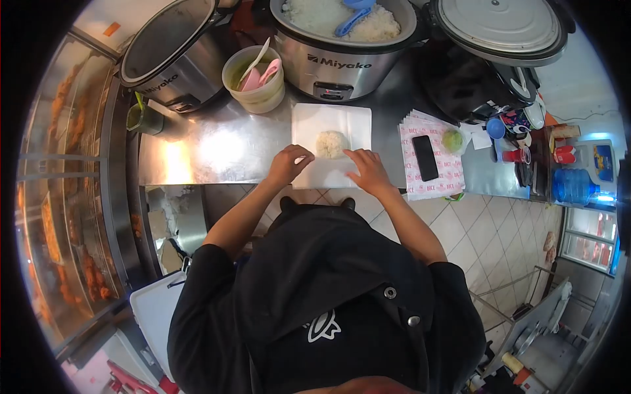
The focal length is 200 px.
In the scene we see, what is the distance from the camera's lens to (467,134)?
2.206 ft

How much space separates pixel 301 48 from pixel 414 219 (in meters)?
0.506

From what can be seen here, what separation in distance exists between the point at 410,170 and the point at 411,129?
5.90 inches

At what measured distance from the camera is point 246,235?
1.351 ft

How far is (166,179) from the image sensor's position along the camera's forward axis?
0.597 meters

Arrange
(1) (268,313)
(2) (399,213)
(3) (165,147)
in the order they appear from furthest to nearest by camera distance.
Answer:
(3) (165,147) → (2) (399,213) → (1) (268,313)

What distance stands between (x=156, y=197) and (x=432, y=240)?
184.0cm

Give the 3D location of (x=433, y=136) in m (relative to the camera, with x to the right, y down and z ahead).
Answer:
(0.408, -0.260, 0.655)

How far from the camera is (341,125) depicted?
628 mm

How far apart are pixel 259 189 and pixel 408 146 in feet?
1.730

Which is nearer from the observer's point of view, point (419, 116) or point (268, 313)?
point (268, 313)

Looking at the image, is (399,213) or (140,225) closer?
(399,213)

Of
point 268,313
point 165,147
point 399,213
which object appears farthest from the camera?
point 165,147

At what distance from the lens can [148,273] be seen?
59.8 cm

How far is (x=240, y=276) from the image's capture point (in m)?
0.250

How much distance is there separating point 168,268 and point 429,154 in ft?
6.543

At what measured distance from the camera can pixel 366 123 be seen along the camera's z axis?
635 millimetres

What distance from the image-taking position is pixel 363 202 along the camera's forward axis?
1.566 m

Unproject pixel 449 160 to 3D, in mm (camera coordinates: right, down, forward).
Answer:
(482, -175, 670)

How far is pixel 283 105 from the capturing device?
0.704m

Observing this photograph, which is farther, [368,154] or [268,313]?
[368,154]

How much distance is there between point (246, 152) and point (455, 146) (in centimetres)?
74.0

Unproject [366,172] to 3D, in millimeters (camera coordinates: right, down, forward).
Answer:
(108, -87, 522)
